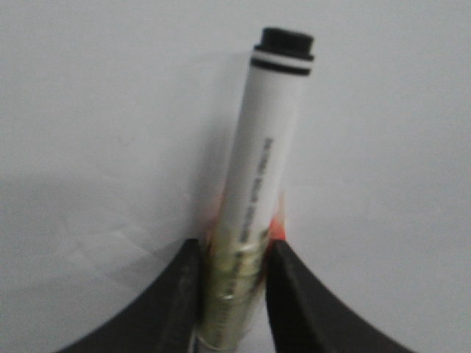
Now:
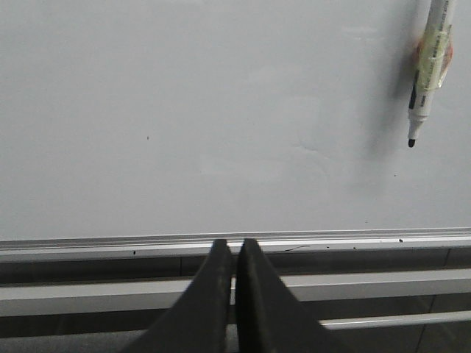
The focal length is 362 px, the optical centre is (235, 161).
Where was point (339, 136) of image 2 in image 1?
out of view
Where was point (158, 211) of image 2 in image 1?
out of view
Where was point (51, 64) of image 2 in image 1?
out of view
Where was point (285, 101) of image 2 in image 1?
out of view
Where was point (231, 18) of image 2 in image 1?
out of view
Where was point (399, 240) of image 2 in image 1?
out of view
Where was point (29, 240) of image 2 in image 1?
out of view
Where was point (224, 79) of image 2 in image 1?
out of view
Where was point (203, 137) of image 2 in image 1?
out of view
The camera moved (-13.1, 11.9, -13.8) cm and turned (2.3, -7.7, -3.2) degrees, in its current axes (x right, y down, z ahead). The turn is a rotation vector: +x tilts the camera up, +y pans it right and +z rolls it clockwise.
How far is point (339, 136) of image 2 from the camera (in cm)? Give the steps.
Same point in image 1: out of view, so can't triangulate
Estimated depth ≈ 28.2 cm
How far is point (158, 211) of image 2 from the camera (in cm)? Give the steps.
Same point in image 1: out of view, so can't triangulate
Estimated depth ≈ 29.0 cm
